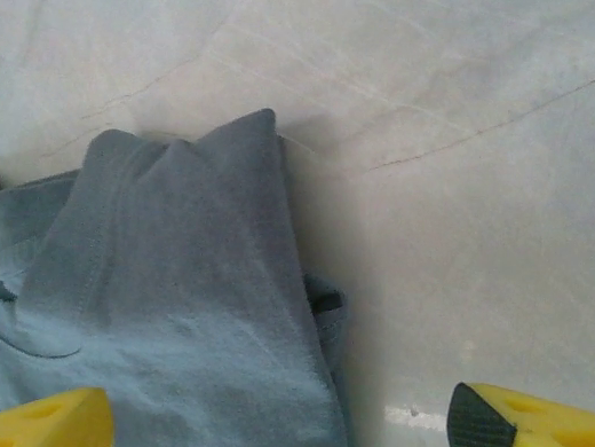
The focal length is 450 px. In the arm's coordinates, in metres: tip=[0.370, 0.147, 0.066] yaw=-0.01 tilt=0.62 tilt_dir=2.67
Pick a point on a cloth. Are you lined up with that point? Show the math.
Cloth: pixel (136, 275)
Where the gripper would land if lowered vertically: (376, 322)
Gap right in the image ≈ -0.072 m
Gap up in the image ≈ 0.012 m
Image right, in the arm's axes = (cos(yaw), sin(yaw)) = (cos(-0.01), sin(-0.01)) = (1.000, -0.010)
Image up, in the arm's axes = (-sin(yaw), cos(yaw)) = (0.010, 1.000)
Move = gap right * image right + gap up * image up = -0.072 * (1.000, -0.010) + 0.012 * (0.010, 1.000) = (-0.072, 0.013) m
Goal = tip + move = (0.370, 0.147) + (-0.072, 0.013) = (0.298, 0.160) m
Distance to move = sqrt((-0.072)^2 + 0.013^2) = 0.073 m
Lined up (within 0.02 m)? 0.073 >= 0.02, so no
